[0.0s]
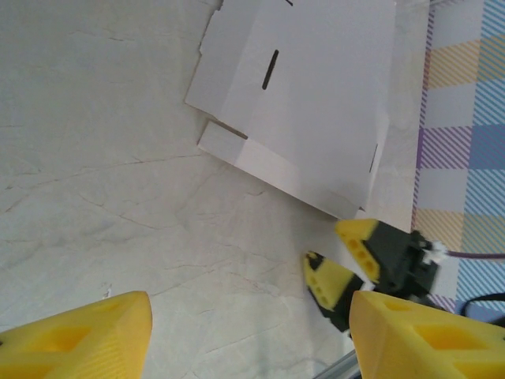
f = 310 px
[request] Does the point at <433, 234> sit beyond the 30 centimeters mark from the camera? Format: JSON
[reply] {"value": true}
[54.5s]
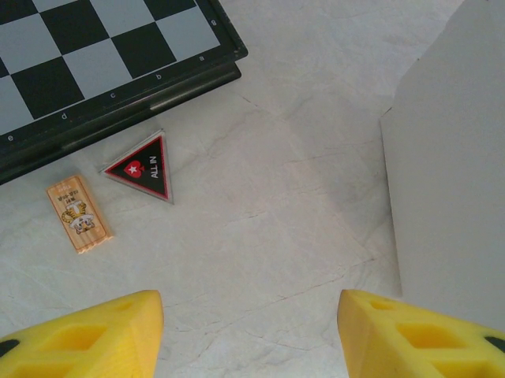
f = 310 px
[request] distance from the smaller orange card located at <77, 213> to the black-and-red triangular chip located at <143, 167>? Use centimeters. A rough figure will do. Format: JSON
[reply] {"value_cm": 6}
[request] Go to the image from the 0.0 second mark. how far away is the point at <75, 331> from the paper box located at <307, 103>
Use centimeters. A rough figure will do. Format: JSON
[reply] {"value_cm": 30}
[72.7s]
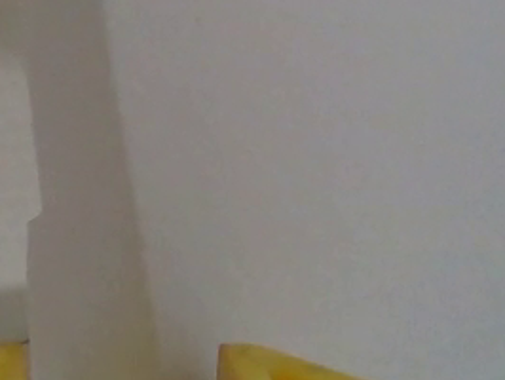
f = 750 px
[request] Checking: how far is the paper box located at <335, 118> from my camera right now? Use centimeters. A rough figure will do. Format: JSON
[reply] {"value_cm": 13}
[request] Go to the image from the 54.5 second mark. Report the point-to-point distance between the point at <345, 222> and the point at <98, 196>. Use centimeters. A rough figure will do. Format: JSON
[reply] {"value_cm": 23}
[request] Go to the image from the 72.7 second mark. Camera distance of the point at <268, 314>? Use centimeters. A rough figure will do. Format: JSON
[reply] {"value_cm": 12}
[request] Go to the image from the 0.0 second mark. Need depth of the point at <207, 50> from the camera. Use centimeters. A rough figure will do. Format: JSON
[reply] {"value_cm": 25}
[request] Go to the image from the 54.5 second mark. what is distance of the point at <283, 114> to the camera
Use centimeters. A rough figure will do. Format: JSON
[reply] {"value_cm": 31}
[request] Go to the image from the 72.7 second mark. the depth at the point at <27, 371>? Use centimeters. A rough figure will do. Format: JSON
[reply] {"value_cm": 9}
